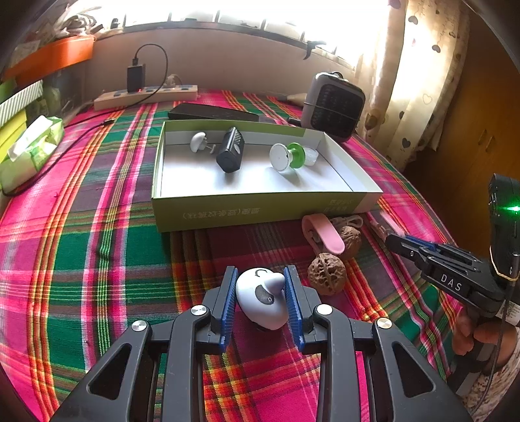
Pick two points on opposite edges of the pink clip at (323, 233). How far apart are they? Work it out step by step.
Physical size ~ 2.6 cm
Endpoints: (309, 243), (334, 227)
Size in the image = sqrt((334 - 309)**2 + (243 - 227)**2) = 30 px
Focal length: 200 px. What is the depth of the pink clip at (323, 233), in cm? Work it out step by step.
Distance from the camera = focal length * physical size / size in the image = 200 * 2.6 / 30 = 17.3 cm
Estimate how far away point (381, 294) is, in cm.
15.5
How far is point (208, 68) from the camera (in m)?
0.442
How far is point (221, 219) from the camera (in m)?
0.152
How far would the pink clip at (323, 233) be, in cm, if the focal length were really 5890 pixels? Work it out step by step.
Distance from the camera = focal length * physical size / size in the image = 5890 * 2.6 / 30 = 510.5 cm
